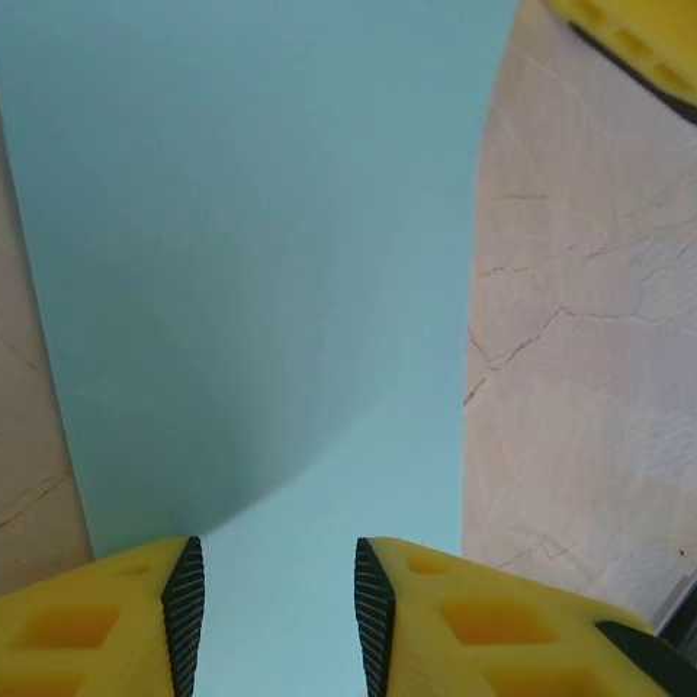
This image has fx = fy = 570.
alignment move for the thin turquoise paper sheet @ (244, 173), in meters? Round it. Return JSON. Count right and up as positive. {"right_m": -0.01, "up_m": 0.06}
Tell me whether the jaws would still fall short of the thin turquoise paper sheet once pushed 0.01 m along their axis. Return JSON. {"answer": true}
